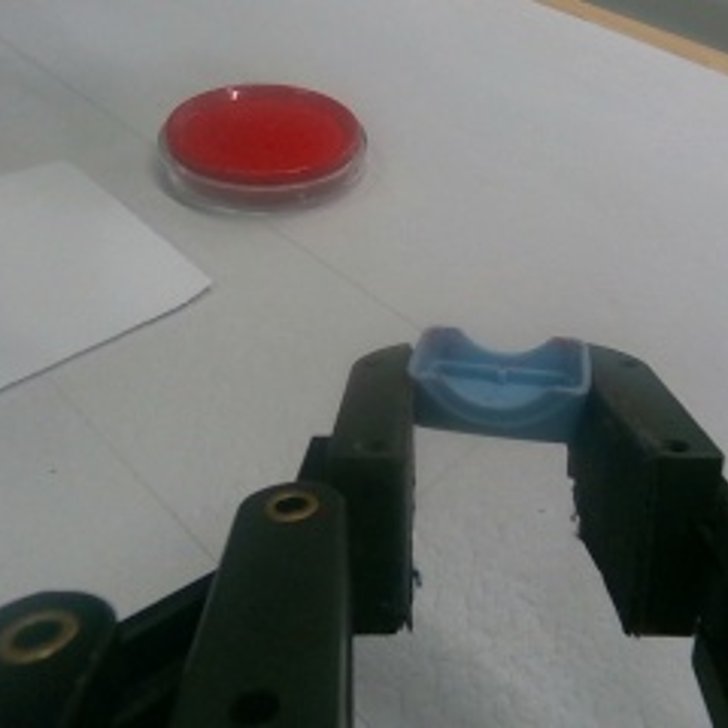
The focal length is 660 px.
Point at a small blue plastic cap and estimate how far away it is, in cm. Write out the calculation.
Pixel: (498, 377)
Edges: (409, 377), (591, 393)
Apparent span = sqrt((591 - 409)**2 + (393 - 377)**2) = 183 px
Real span ~ 2.3 cm
Distance from the camera = focal length * real span / apparent span = 660 * 2.3 / 183 = 8.3 cm
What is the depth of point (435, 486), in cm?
17.0
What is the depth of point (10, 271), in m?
0.209
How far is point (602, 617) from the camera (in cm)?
15.0
